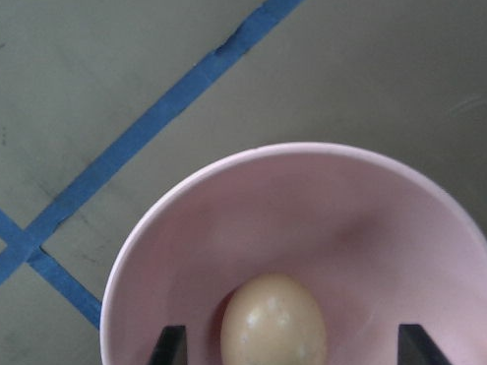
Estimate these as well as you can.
The horizontal offset in the image from the tool tip to the tan egg near x=273, y=337 is 0.2 in left.
The remaining forward travel before the fingers are even with the tan egg near x=273, y=337 is 0.4 in.
